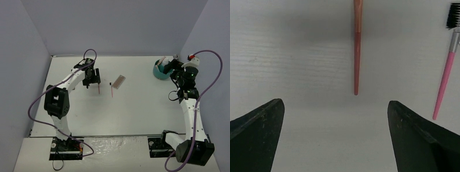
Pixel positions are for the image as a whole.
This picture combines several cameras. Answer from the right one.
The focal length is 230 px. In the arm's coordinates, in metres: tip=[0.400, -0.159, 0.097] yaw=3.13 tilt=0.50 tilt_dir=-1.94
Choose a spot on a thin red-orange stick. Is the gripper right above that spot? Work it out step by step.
Thin red-orange stick: at (357, 39)
Where the gripper would land: (324, 64)
Error right in the image ≈ 0.032 m
Error up in the image ≈ 0.024 m
Image right, in the arm's axes = (cos(yaw), sin(yaw)) = (cos(3.13), sin(3.13)) = (-1.000, 0.012)
Image up, in the arm's axes = (-sin(yaw), cos(yaw)) = (-0.012, -1.000)
Move = error right * image right + error up * image up = 0.032 * (-1.000, 0.012) + 0.024 * (-0.012, -1.000) = (-0.032, -0.024) m
Goal = tip + move = (0.400, -0.159) + (-0.032, -0.024) = (0.368, -0.183) m
Distance to move = sqrt((-0.032)^2 + (-0.024)^2) = 0.040 m
Lined up (within 0.02 m)? 0.040 >= 0.02, so no
